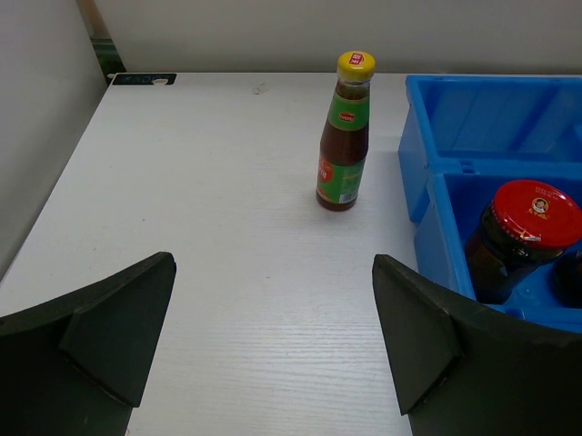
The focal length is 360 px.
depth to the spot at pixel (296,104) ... 57.7 centimeters
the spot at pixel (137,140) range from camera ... 53.6 centimeters
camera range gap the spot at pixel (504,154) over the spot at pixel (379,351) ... 14.6 centimeters
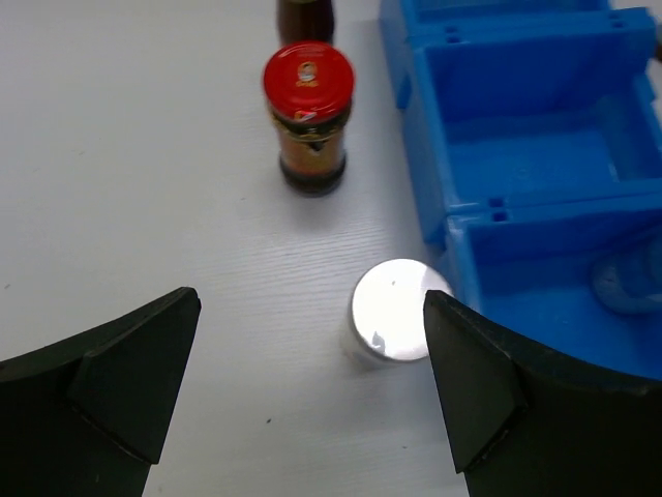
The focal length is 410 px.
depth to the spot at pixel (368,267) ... 38.2 centimeters
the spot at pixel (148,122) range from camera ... 42.6 centimeters
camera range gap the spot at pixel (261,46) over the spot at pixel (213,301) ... 8.0 centimeters
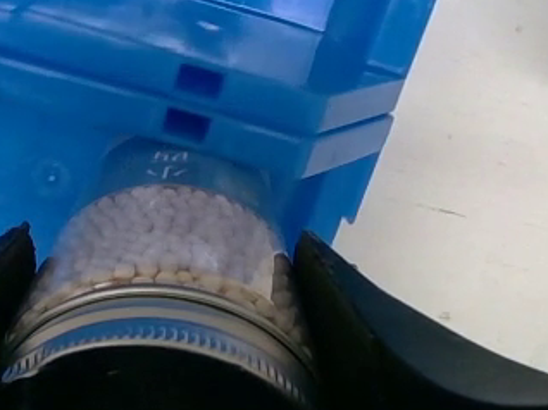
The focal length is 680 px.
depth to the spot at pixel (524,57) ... 28.0 centimeters
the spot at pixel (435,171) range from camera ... 29.6 centimeters
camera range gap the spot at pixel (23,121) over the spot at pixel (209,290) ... 16.3 centimeters
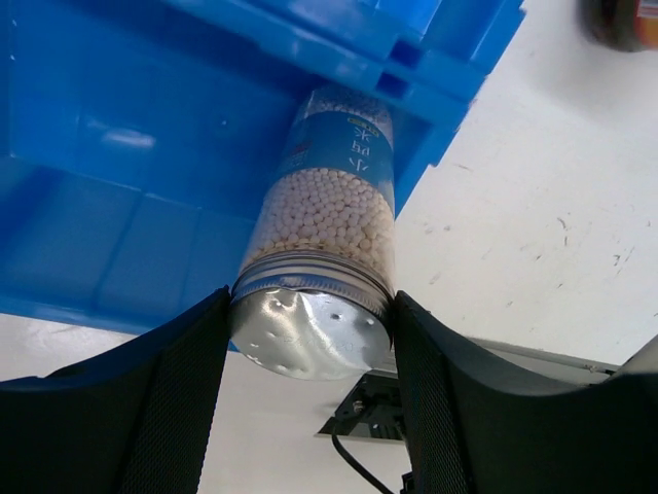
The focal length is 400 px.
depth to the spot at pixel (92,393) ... 6.2 centimeters
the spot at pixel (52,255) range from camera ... 19.2 centimeters
